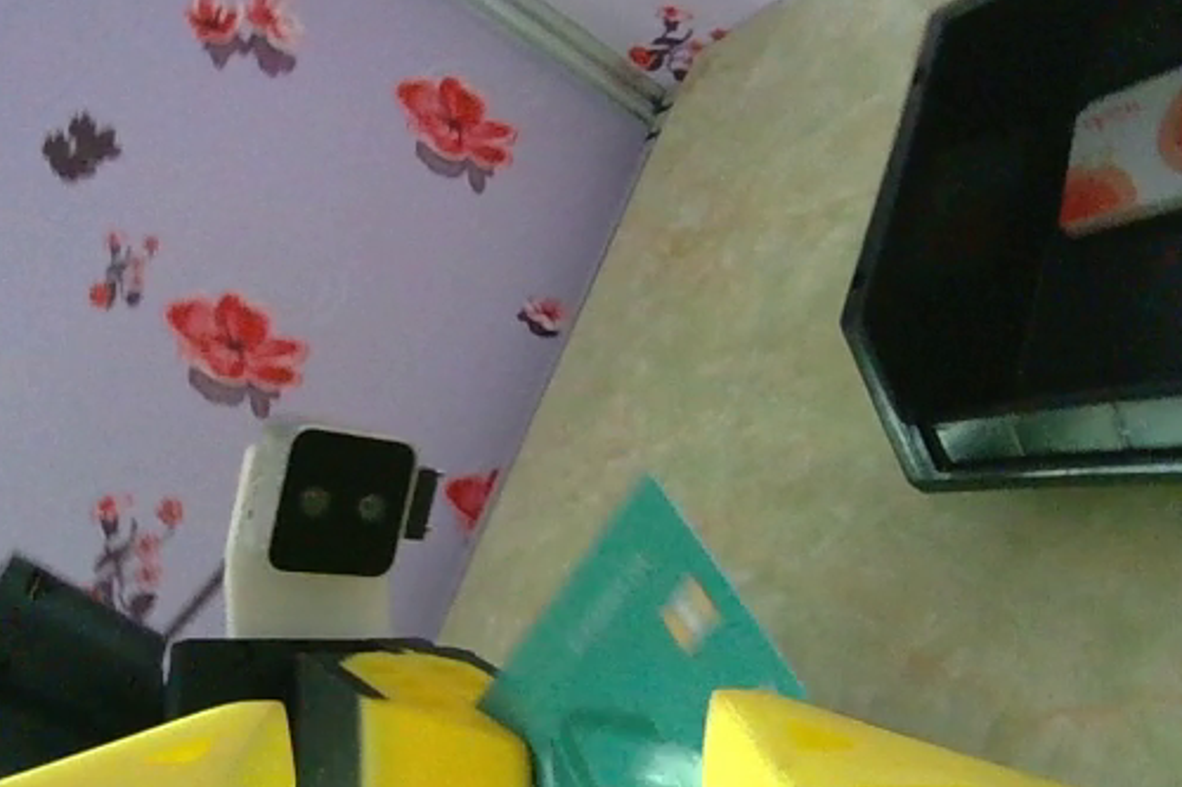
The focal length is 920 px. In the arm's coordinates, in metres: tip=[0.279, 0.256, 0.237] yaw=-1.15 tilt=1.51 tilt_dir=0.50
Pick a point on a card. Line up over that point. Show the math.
Card: at (653, 698)
Going straight down, the gripper lands: below the image
Error right in the image ~ -0.030 m
Error up in the image ~ 0.053 m
Image right, in the arm's axes = (cos(yaw), sin(yaw)) = (cos(-1.15), sin(-1.15)) = (0.408, -0.913)
Image up, in the arm's axes = (-sin(yaw), cos(yaw)) = (0.913, 0.408)
Move = error right * image right + error up * image up = -0.030 * (0.408, -0.913) + 0.053 * (0.913, 0.408) = (0.036, 0.049) m
New position = tip + move = (0.279, 0.256) + (0.036, 0.049) = (0.315, 0.305) m
Distance to move = sqrt(0.036**2 + 0.049**2) = 0.061 m
Already lined up (within 0.02 m)? 0.061 >= 0.02, so no
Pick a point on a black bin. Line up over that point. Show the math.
Black bin: at (1043, 284)
Going straight down, the gripper lands: below the image
Error right in the image ~ 0.063 m
Error up in the image ~ 0.249 m
Image right, in the arm's axes = (cos(yaw), sin(yaw)) = (cos(-1.15), sin(-1.15)) = (0.408, -0.913)
Image up, in the arm's axes = (-sin(yaw), cos(yaw)) = (0.913, 0.408)
Move = error right * image right + error up * image up = 0.063 * (0.408, -0.913) + 0.249 * (0.913, 0.408) = (0.253, 0.044) m
New position = tip + move = (0.279, 0.256) + (0.253, 0.044) = (0.532, 0.300) m
Distance to move = sqrt(0.253**2 + 0.044**2) = 0.257 m
Already lined up (within 0.02 m)? 0.257 >= 0.02, so no
